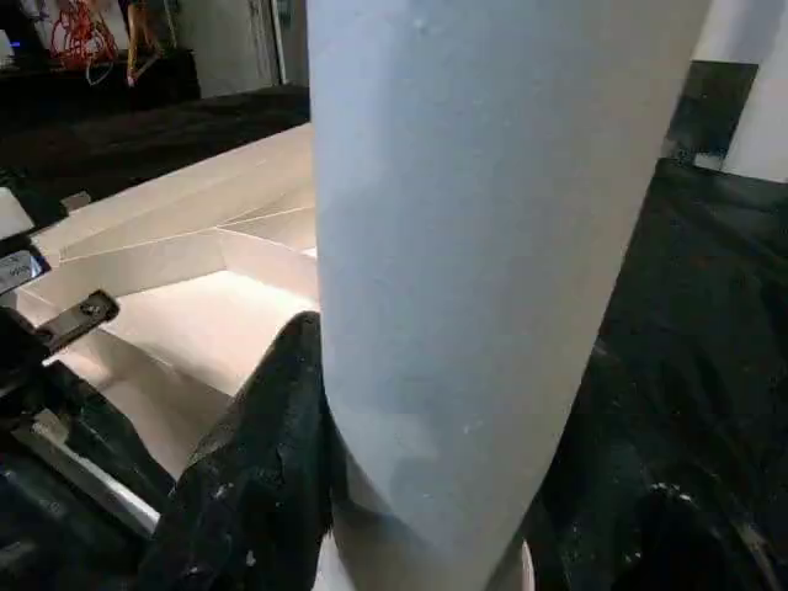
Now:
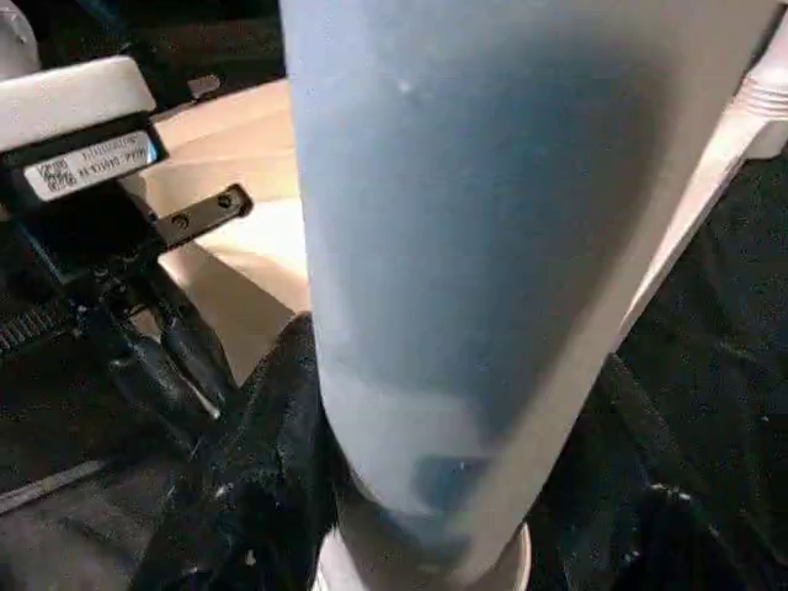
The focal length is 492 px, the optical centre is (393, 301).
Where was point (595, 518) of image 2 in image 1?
on the gripper
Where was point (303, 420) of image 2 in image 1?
on the gripper
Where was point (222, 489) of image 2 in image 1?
on the gripper
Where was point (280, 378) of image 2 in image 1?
on the gripper
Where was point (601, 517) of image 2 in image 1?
on the gripper
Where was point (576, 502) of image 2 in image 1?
on the gripper
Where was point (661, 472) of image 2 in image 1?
on the gripper
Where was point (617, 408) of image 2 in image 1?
on the gripper
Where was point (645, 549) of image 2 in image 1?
on the gripper
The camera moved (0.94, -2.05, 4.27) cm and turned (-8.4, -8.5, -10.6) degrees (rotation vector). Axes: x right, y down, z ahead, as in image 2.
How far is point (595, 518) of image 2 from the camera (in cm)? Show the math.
In image 1: it moves with the camera, so can't triangulate
Depth ~ 6.6 cm
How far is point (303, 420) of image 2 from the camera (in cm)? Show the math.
In image 1: it moves with the camera, so can't triangulate
Depth ~ 6.6 cm
